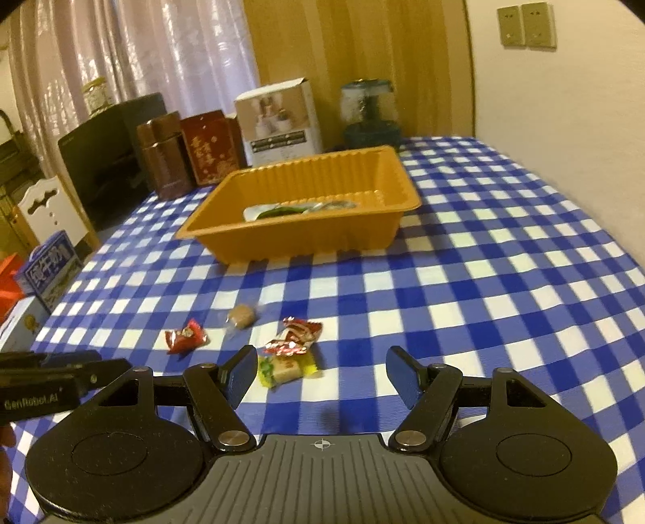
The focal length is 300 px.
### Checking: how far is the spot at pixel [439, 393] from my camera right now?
7.4 cm

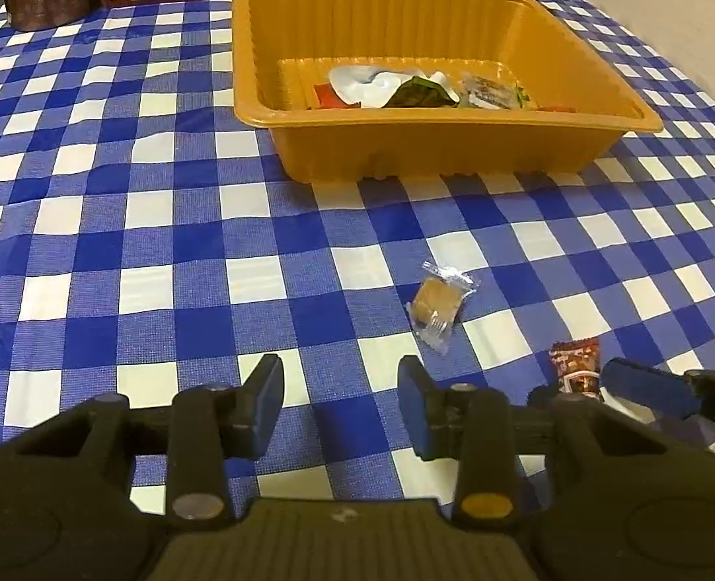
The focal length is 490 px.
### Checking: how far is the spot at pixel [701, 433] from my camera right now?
21.1 cm

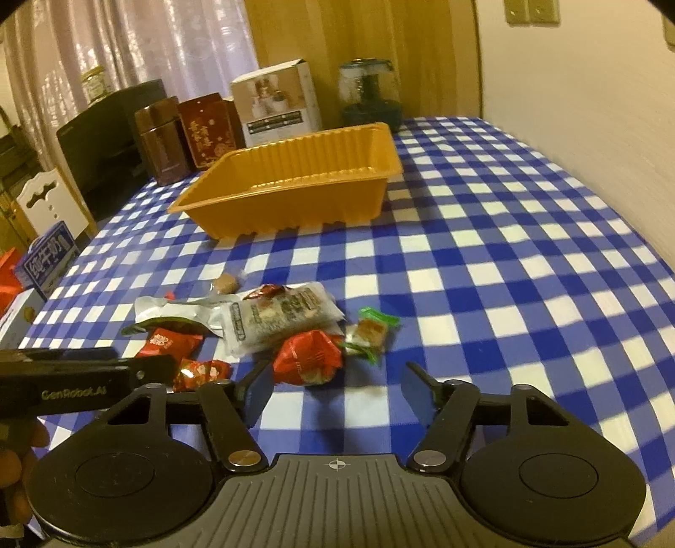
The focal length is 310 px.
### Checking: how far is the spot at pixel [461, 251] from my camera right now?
28.5 cm

